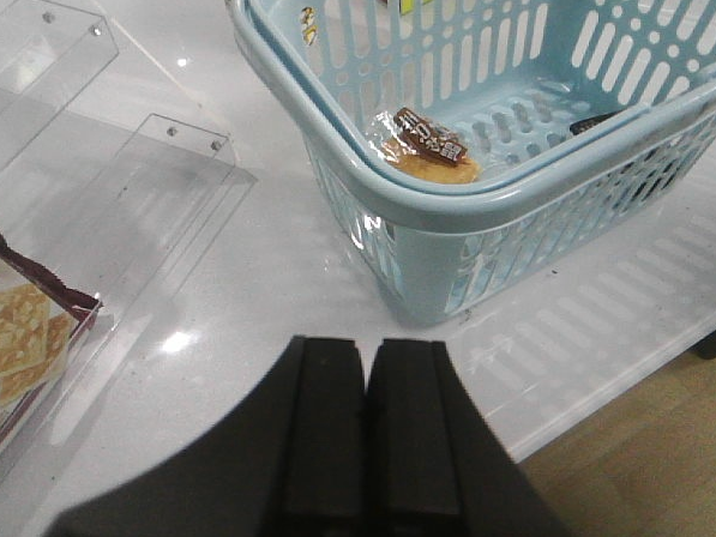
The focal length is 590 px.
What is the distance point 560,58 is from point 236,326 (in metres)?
0.366

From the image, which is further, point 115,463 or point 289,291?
point 289,291

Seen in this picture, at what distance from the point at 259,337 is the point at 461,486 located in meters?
0.362

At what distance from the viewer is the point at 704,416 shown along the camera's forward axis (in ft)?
3.871

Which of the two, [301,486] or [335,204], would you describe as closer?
[301,486]

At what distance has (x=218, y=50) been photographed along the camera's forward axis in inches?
23.56

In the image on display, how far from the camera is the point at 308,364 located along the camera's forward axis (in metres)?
0.103

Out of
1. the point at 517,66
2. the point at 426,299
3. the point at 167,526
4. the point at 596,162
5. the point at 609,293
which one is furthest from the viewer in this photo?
the point at 517,66

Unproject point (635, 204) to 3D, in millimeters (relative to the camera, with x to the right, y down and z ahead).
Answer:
(204, -47, 431)

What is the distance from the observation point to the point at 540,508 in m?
0.073

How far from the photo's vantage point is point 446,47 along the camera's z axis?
0.468m

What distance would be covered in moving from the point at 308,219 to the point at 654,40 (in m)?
0.307

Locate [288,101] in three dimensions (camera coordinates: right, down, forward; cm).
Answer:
(-3.5, -8.5, 29.7)

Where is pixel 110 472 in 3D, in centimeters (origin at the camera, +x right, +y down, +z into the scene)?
(-15.6, 12.9, 38.2)

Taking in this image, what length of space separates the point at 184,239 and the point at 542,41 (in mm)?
351

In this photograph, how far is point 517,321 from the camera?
0.421 meters

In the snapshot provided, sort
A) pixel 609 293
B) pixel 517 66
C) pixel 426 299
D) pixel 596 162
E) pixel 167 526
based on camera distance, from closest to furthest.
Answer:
pixel 167 526
pixel 596 162
pixel 426 299
pixel 609 293
pixel 517 66

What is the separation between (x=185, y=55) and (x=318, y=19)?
10.45 inches

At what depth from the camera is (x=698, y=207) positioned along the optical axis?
1.517 ft

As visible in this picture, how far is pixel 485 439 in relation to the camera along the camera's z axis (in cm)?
8.6

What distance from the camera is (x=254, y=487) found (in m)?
0.071

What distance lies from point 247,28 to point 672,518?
1.158 m

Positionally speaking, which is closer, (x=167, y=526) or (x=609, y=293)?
(x=167, y=526)
